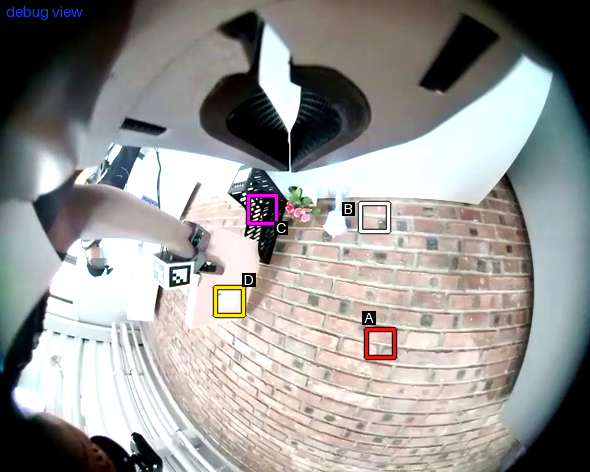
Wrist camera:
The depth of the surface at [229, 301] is forty-five centimetres.
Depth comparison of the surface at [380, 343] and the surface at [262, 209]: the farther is the surface at [262, 209].
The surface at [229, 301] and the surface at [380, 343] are fifty-one centimetres apart.
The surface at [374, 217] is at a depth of forty-five centimetres.
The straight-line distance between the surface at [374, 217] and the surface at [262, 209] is forty-two centimetres.
